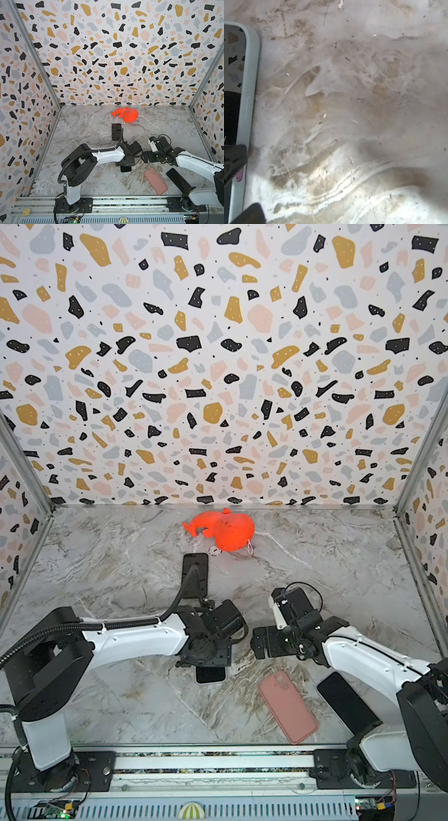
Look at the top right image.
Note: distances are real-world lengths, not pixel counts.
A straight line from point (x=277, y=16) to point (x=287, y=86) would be 49 mm long.
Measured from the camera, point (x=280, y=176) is 169 mm away.
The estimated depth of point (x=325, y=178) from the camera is 152 mm.
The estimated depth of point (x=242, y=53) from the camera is 163 mm.
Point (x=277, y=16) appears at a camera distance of 161 mm.
